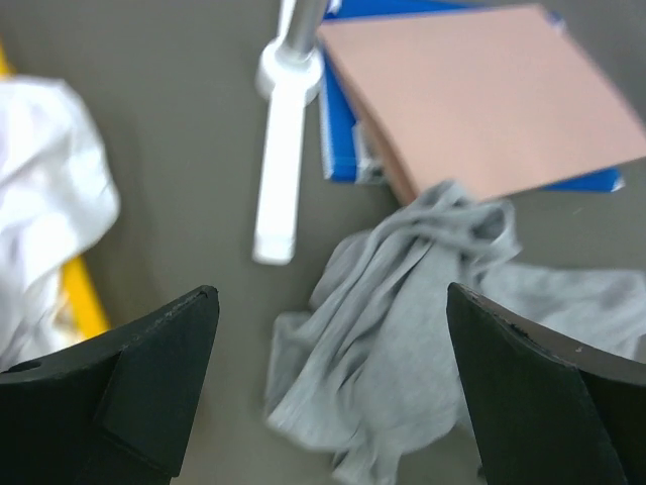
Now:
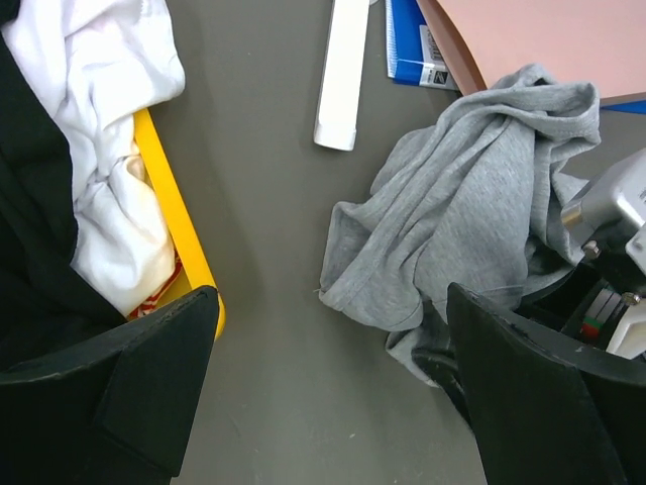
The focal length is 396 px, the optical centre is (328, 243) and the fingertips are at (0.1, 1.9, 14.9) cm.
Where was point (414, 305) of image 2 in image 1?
[355, 426]
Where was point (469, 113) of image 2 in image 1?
[396, 232]
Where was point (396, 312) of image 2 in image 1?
[338, 432]
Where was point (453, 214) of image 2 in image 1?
[385, 338]
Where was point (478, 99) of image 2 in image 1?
[403, 219]
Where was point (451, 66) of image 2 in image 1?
[386, 165]
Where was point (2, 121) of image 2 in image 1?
out of view
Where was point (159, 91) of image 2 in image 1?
[85, 237]
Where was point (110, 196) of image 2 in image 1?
[35, 349]
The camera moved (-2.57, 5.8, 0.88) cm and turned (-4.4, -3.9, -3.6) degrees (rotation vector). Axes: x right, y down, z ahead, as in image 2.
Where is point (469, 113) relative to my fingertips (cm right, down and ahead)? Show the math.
Same point in image 1: (396, 232)
Lens distortion: small
With the camera's turn undone = (396, 232) rotated by (4.4, 3.9, 3.6) degrees = (426, 206)
Disparity in y = 206 - 113 = 93 px
Pixels from centre = 206 - 243 = -37 px
Depth = (focal length * move down - pixels from centre * move ahead) / disparity = (396 * 5.8 - (-37) * 0.88) / 93 = (2296.8 - (-32.56)) / 93 = 2329.36 / 93 = 25.0 cm
Right of the camera ~ 9.1 cm
Down from the camera ~ -8.3 cm
Offset = (right, down, depth) - fingertips = (9.1, -8.3, 25.0) - (0.1, 1.9, 14.9) = (9.0, -10.2, 10.1) cm
Between the fingers? no
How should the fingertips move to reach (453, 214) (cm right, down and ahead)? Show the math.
Same point in image 1: (385, 338)
Lens distortion: small
With the camera's turn undone = (385, 338) rotated by (4.4, 3.9, 3.6) degrees = (407, 311)
Disparity in y = 311 - 214 = 97 px
Pixels from centre = 311 - 243 = 68 px
Depth = (focal length * move down - pixels from centre * move ahead) / disparity = (396 * 5.8 - 68 * 0.88) / 97 = (2296.8 - 59.84) / 97 = 2236.96 / 97 = 23.1 cm
Right of the camera = (x - centre x) * depth / focal length = (453 - 328) * 23.1 / 396 = 7.3 cm
Down from the camera = (y - centre y) * depth / focal length = (214 - 243) * 23.1 / 396 = -1.7 cm
Offset = (right, down, depth) - fingertips = (7.3, -1.7, 23.1) - (0.1, 1.9, 14.9) = (7.2, -3.6, 8.2) cm
Between the fingers? no
